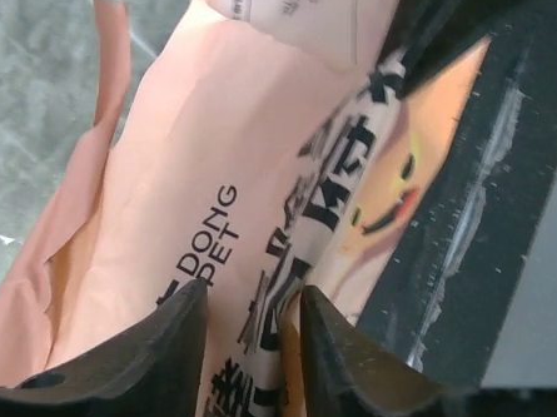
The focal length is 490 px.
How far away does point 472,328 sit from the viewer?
0.303m

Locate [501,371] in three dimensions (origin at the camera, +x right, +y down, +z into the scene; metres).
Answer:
(0.144, 0.105, 0.311)

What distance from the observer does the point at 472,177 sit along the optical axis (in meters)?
0.300

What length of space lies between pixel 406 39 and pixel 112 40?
18.2 cm

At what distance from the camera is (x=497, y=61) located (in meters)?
0.300

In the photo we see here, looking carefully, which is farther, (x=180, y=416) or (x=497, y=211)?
(x=497, y=211)

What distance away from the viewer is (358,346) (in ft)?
0.310

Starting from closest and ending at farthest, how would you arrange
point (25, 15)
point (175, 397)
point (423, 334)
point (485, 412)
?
point (485, 412) < point (175, 397) < point (25, 15) < point (423, 334)

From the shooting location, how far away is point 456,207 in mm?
298

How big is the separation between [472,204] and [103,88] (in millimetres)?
220

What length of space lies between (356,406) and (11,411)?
0.039 meters

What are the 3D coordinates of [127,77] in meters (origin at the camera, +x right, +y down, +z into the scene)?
(-0.076, -0.066, 0.248)

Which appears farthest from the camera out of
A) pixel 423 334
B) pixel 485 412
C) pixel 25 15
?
pixel 423 334

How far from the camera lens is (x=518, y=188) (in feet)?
1.004

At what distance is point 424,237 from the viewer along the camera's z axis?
295 mm

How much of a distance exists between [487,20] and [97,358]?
3.76 inches

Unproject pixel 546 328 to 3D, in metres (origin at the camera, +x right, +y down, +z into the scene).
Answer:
(0.176, 0.079, 0.318)

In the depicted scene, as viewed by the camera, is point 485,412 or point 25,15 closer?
point 485,412

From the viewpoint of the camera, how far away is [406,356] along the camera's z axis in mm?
294

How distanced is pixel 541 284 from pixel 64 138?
29.9 centimetres

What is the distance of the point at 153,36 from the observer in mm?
254

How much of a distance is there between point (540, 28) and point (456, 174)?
10.5 cm

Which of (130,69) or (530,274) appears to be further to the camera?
(530,274)
